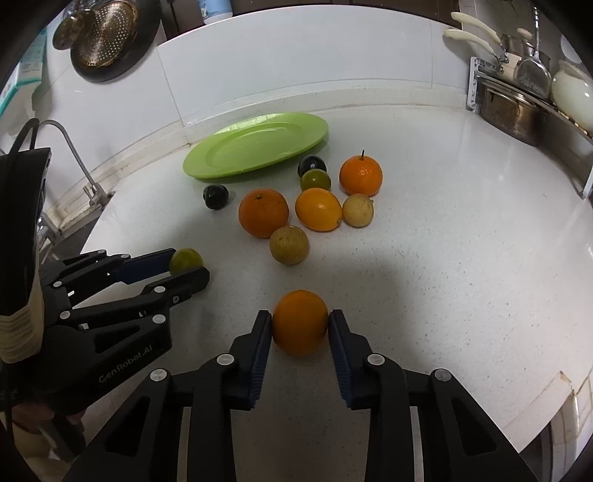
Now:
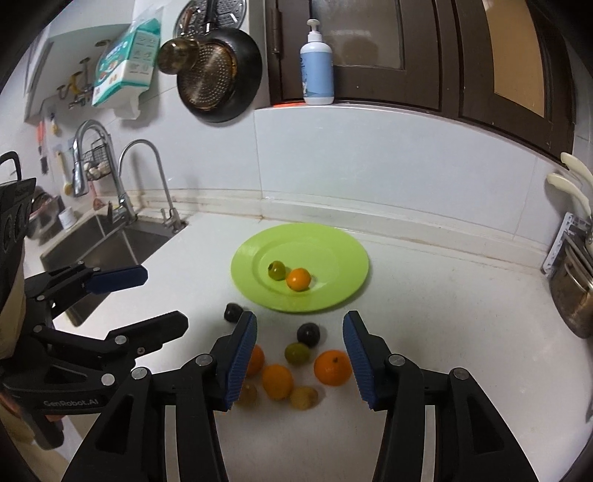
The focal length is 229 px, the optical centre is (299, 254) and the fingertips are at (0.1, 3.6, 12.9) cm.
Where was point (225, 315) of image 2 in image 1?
[207, 201]
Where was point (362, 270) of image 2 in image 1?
[322, 127]
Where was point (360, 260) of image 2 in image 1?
[317, 121]
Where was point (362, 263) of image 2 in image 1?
[320, 123]
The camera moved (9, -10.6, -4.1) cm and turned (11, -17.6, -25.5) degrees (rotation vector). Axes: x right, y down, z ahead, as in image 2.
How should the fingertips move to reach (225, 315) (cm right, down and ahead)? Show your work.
Same point in image 1: (207, 201)
Lens distortion: too large to triangulate
Depth ~ 27.1 cm
Right of the camera ~ -9.3 cm
Down from the camera ~ 7.6 cm
From the fingertips = (right, down, depth) - fingertips = (-9.3, 7.6, 27.1) - (0.1, 3.6, 12.9) = (-9.4, 4.0, 14.2) cm
Between the fingers? no
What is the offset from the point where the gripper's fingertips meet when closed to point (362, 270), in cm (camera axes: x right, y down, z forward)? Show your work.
Same point in image 1: (322, 127)
Lens distortion: too large to triangulate
Depth ~ 32.6 cm
Right of the camera ~ 9.2 cm
Down from the camera ~ 2.3 cm
From the fingertips = (right, down, depth) - fingertips = (9.2, 2.3, 32.6) - (0.1, 3.6, 12.9) = (9.1, -1.3, 19.7) cm
Between the fingers? no
